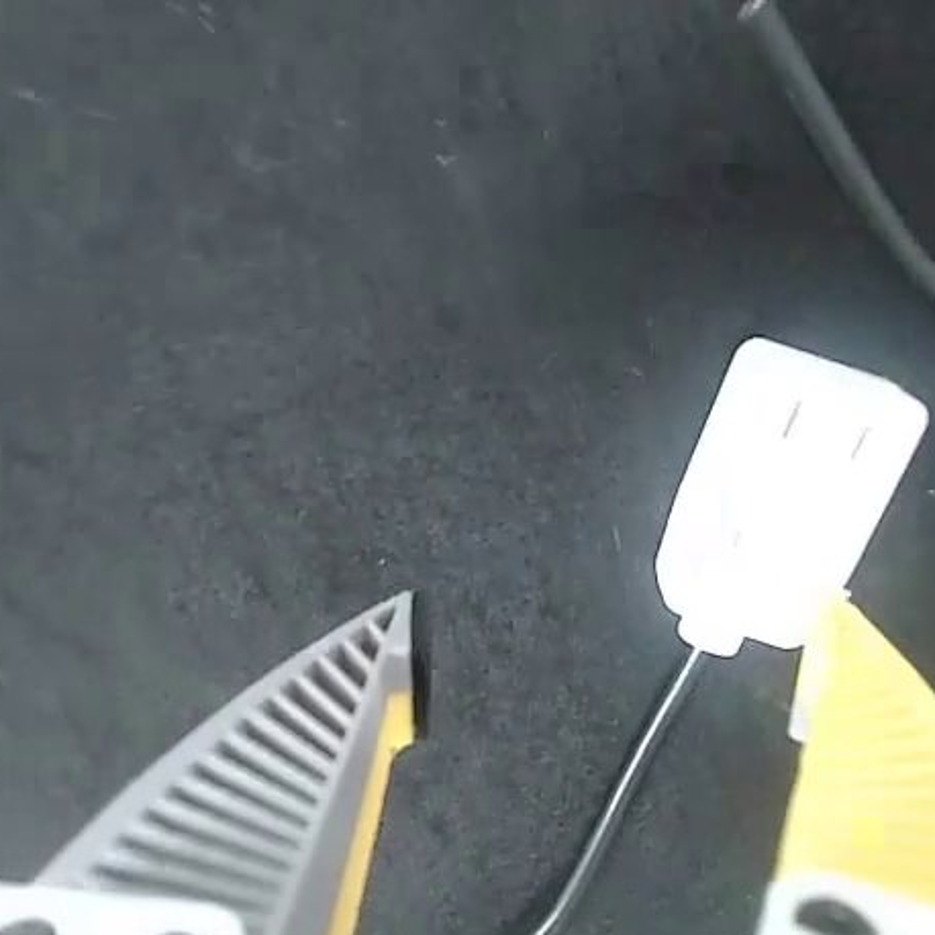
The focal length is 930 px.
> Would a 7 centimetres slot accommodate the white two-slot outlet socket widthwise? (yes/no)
yes
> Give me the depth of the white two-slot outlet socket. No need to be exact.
16 centimetres
